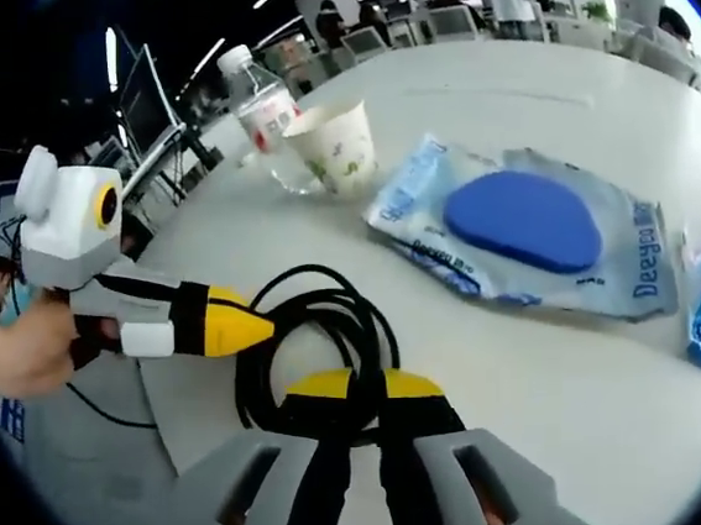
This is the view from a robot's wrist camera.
Nearer to camera: pixel (554, 225), or pixel (313, 187)?
Answer:
Pixel (554, 225)
Estimate how far from the lens pixel (371, 468) is. In meters, please.
Answer:
0.10m
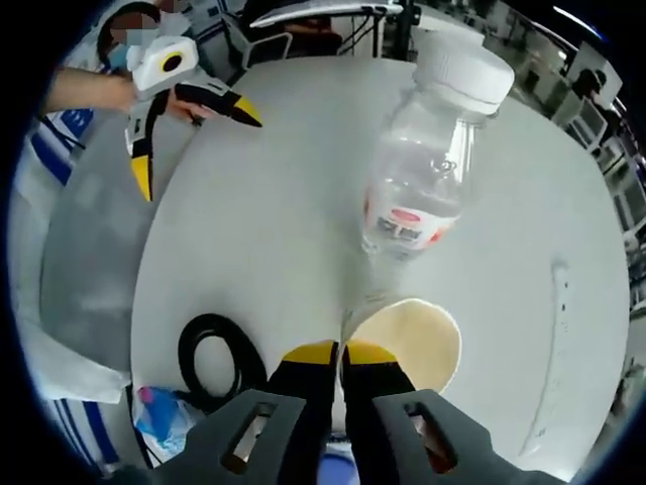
Nearer to camera: pixel (483, 329), or pixel (179, 155)?
Answer:
Pixel (483, 329)
Estimate how far from the lens pixel (494, 237) is. In meters, please.
Answer:
0.20m
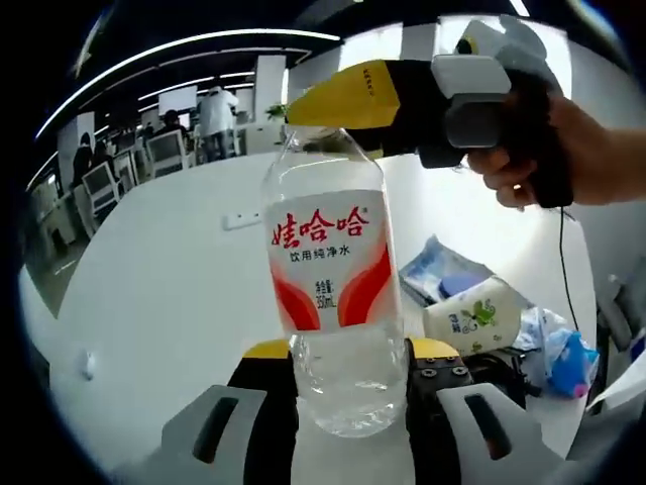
Nearer to camera: pixel (225, 164), or pixel (439, 325)?
Answer:
Pixel (439, 325)
Estimate how far from the lens pixel (263, 125) is. In meters, please.
Answer:
2.46m
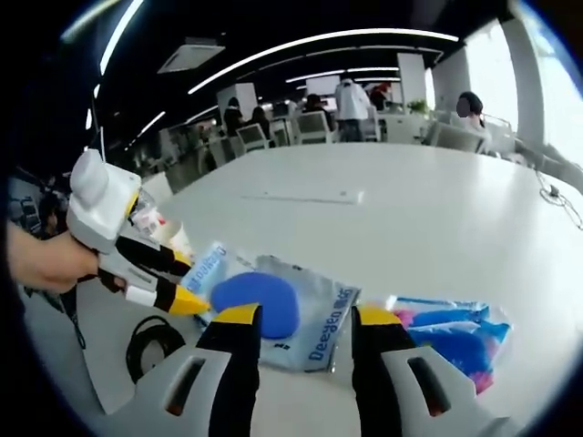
Nearer to camera: pixel (361, 137), or pixel (332, 352)?
Answer:
Pixel (332, 352)
Estimate how far from the lens pixel (152, 118) is. In meters, please.
Answer:
3.37m
